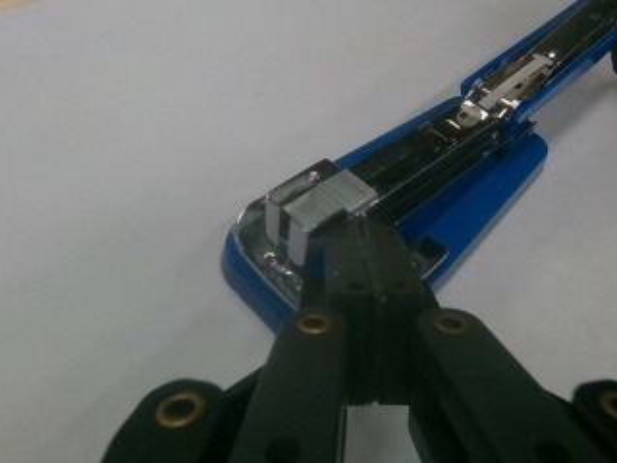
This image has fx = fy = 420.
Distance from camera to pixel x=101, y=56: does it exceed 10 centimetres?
yes
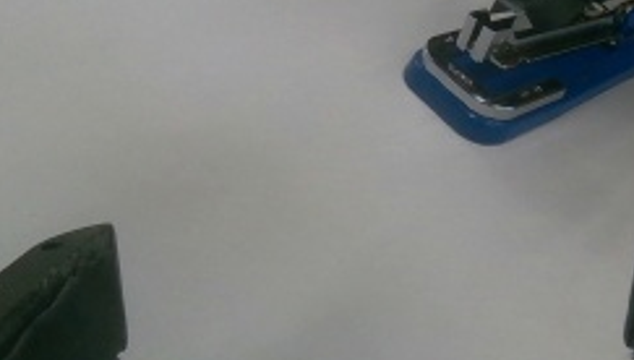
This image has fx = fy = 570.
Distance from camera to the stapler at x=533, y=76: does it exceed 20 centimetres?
yes
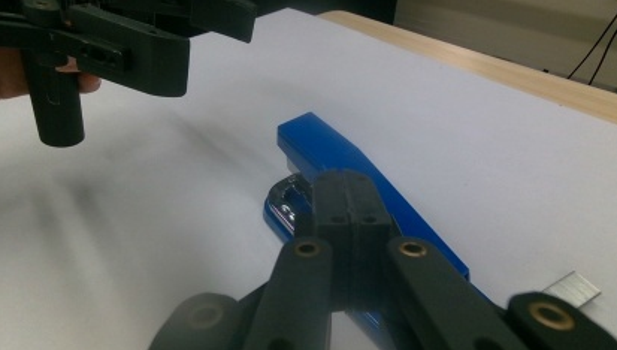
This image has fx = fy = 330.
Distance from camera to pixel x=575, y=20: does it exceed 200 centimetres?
no
